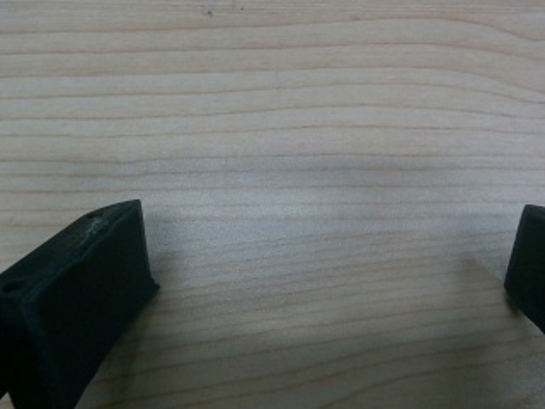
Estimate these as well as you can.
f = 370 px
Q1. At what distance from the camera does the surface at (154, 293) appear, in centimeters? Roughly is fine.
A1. 10 cm

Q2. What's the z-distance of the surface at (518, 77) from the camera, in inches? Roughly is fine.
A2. 5 in

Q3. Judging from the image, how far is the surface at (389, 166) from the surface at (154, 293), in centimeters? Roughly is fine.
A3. 8 cm

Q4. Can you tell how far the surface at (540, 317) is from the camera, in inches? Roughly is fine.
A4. 3 in

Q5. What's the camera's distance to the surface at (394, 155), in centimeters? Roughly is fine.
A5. 11 cm

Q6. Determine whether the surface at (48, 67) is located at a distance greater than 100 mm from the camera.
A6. yep

